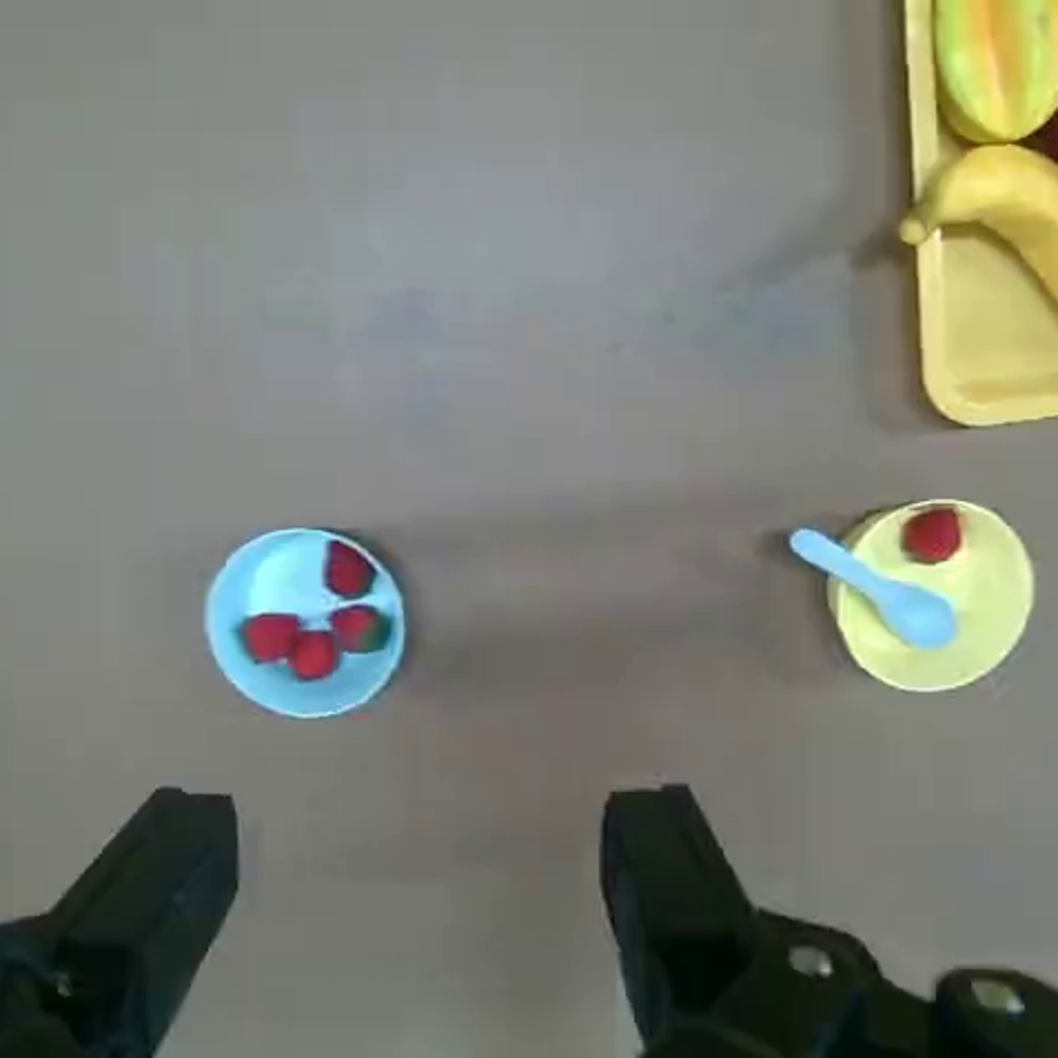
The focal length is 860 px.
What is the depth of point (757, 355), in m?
0.537
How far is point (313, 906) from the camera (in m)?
0.609
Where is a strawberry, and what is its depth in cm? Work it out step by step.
Position in the image: (932, 535)
Endpoints: (903, 535), (961, 535)
Size in pixels = 961 - 903 = 58 px
Physical size ≈ 3.3 cm
Distance from the camera = focal length * physical size / size in pixels = 860 * 3.3 / 58 = 48.9 cm
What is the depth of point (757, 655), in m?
0.571
